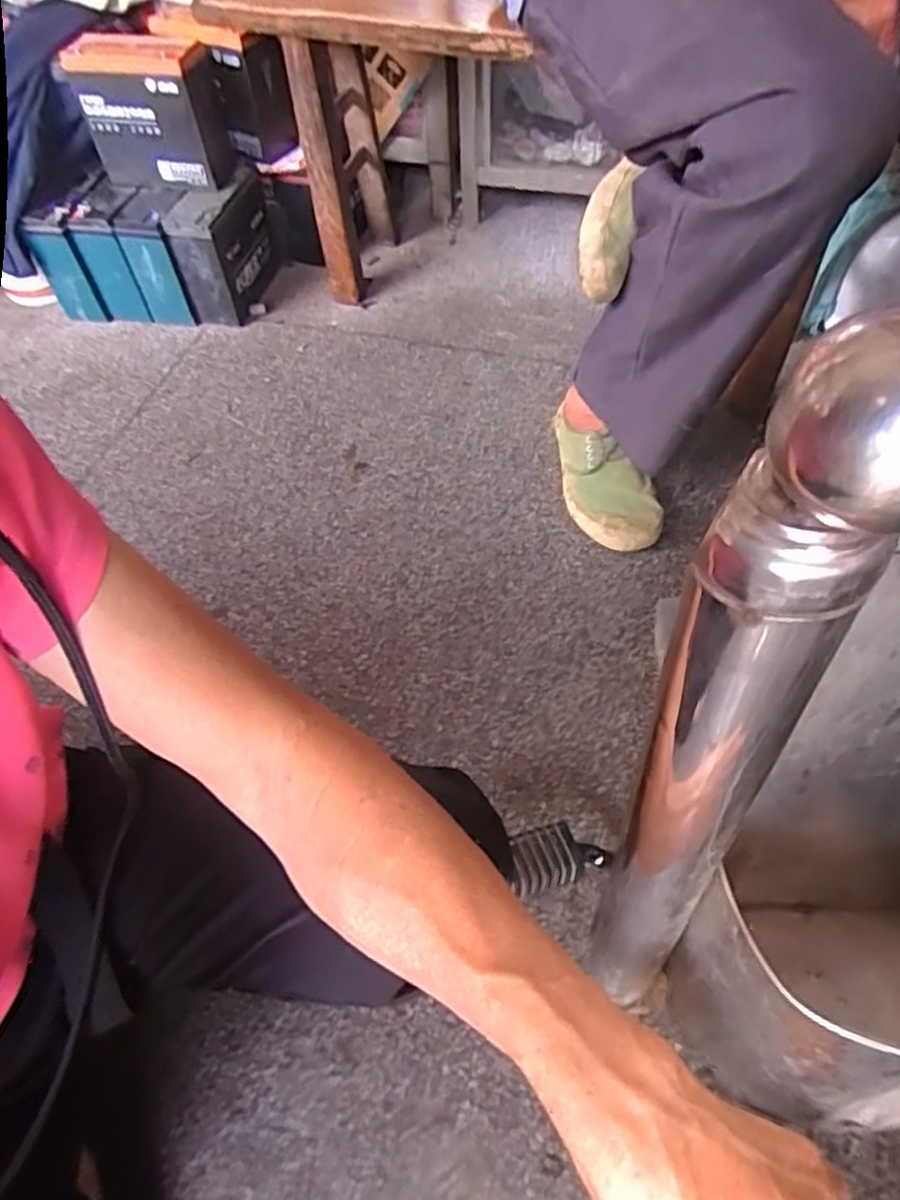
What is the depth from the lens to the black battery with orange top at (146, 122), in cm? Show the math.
Edge pixels: (61, 52), (227, 181)
True size across the view: about 32.6 cm
Size in the image = sqrt((227 - 61)^2 + (181 - 52)^2) = 210 px
Focal length: about 700 px
Distance from the camera = focal length * true size / size in the image = 700 * 32.6 / 210 = 108.7 cm
